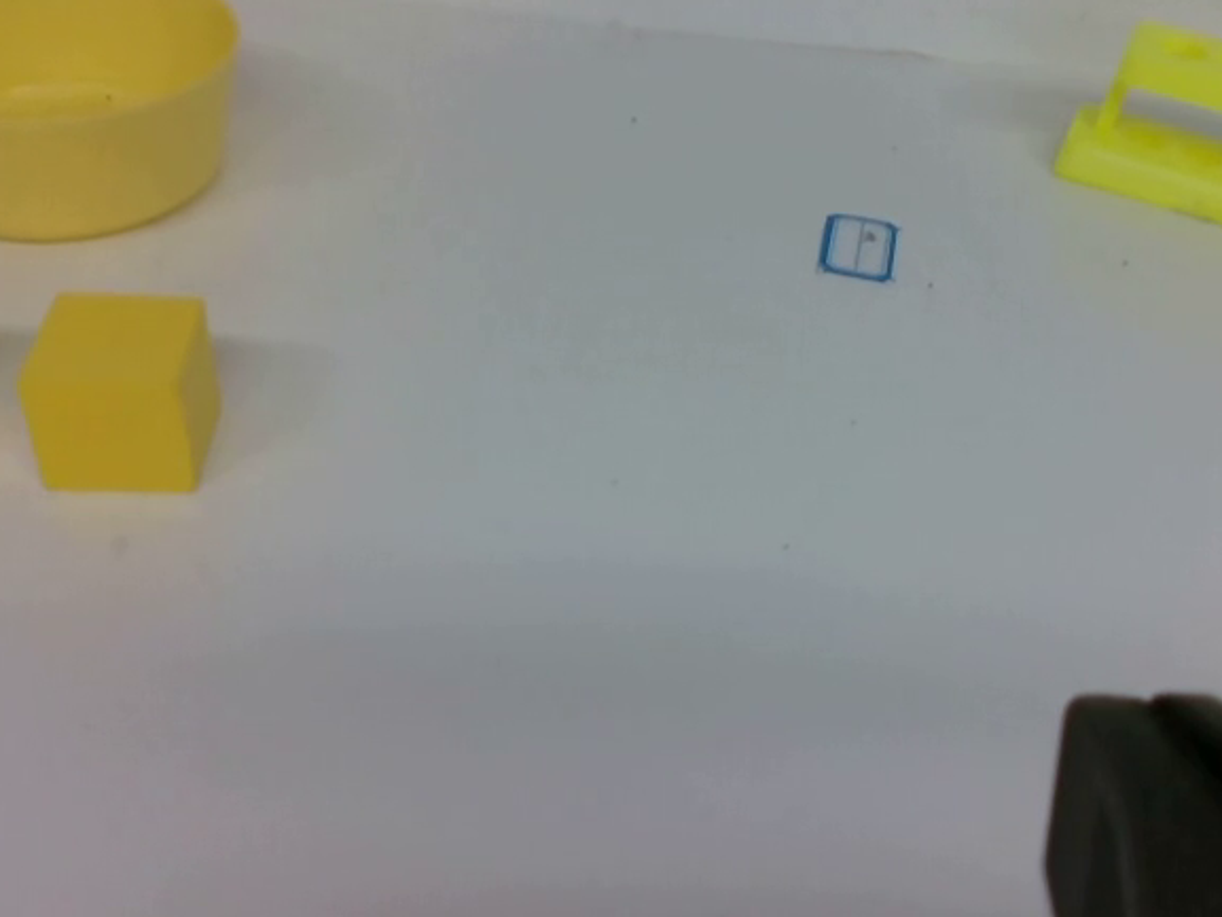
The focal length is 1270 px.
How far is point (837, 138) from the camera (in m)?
0.510
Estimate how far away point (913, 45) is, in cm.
56.9
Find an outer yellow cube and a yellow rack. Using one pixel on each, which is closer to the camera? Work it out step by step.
Outer yellow cube: at (119, 384), depth: about 30.5 cm
Yellow rack: at (1178, 170), depth: about 47.9 cm
Compare the depths: 30.5 < 47.9
Closer to the camera: outer yellow cube
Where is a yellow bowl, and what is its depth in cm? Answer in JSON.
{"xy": [100, 56], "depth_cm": 46.4}
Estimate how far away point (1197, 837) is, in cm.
8.8
